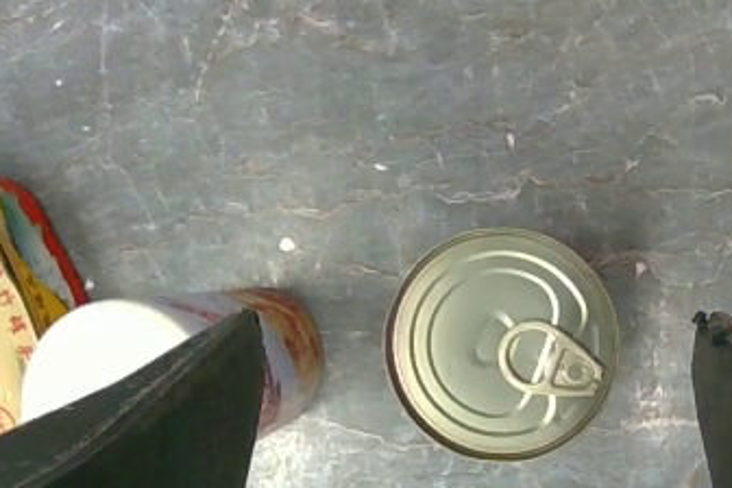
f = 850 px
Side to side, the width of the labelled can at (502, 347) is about 0.073 meters.
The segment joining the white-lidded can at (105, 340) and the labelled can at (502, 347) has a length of 0.125 meters.
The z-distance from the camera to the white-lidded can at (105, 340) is 0.267 meters.
